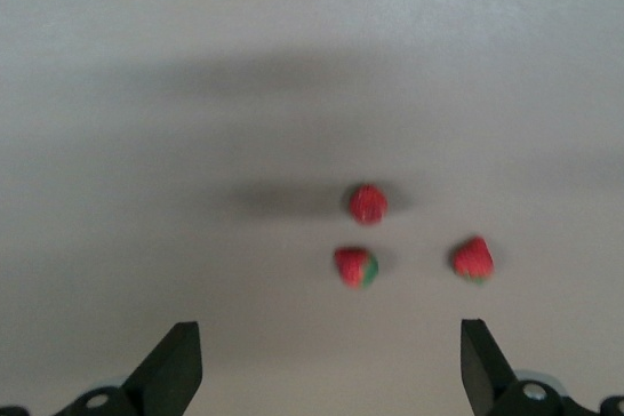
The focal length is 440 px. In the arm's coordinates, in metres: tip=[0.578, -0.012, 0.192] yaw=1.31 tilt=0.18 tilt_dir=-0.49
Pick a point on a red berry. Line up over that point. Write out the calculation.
Red berry: at (369, 205)
Spot straight below the gripper: (354, 171)
Offset right in the picture ≈ 0.012 m
Offset up in the picture ≈ -0.022 m
Picture right, in the arm's axes = (cos(yaw), sin(yaw)) = (cos(1.31), sin(1.31)) = (0.258, 0.966)
Picture up, in the arm's axes = (-sin(yaw), cos(yaw)) = (-0.966, 0.258)
Move = offset right * picture right + offset up * picture up = 0.012 * (0.258, 0.966) + (-0.022) * (-0.966, 0.258) = (0.024, 0.006) m
Target = tip + move = (0.578, -0.012) + (0.024, 0.006) = (0.602, -0.006) m
Length of the move = sqrt(0.024^2 + 0.006^2) = 0.025 m
Lined up before the move (within 0.02 m)? 0.025 >= 0.02, so no
